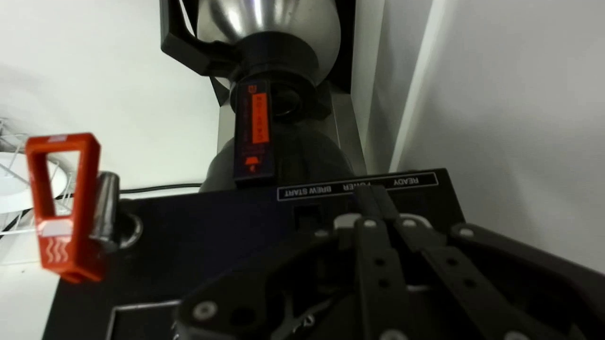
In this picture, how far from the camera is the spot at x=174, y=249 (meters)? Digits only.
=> 0.180
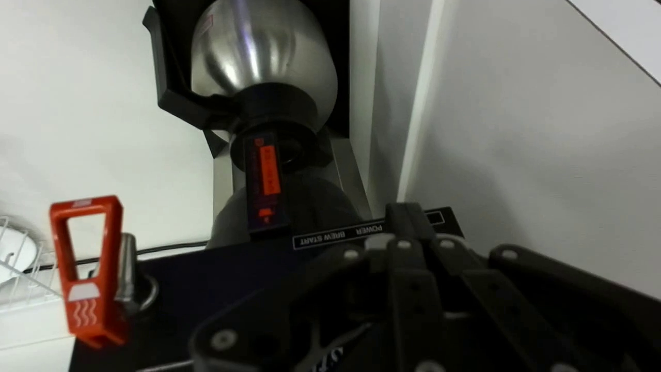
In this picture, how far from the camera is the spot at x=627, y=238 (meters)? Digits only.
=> 0.193
